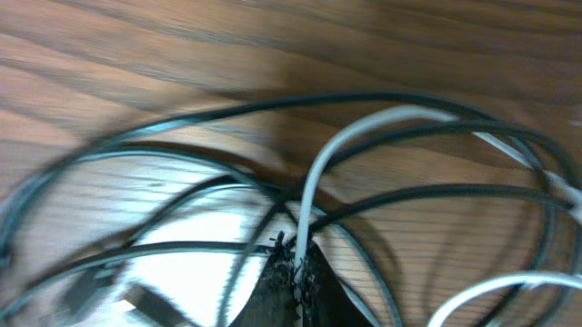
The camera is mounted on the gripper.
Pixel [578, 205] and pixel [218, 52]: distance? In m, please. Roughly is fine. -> 0.17 metres or so.
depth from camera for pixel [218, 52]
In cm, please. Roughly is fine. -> Roughly 12 centimetres from the viewpoint.
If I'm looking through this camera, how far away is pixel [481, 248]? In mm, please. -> Pixel [481, 248] sits about 141 millimetres away.
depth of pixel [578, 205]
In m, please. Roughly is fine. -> The depth is 0.13 metres.
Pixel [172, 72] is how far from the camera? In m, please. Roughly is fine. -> It's roughly 0.12 metres from the lens.
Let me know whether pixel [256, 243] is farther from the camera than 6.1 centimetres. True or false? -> true
